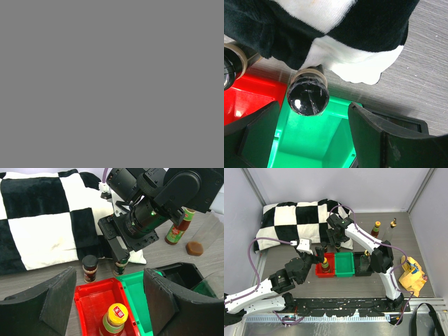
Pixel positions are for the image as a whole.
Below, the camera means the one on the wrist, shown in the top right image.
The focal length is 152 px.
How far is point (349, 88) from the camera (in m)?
0.259
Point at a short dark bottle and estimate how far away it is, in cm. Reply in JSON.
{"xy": [308, 96], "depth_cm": 14.3}
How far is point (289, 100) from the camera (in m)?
0.147
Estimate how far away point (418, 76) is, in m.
0.250
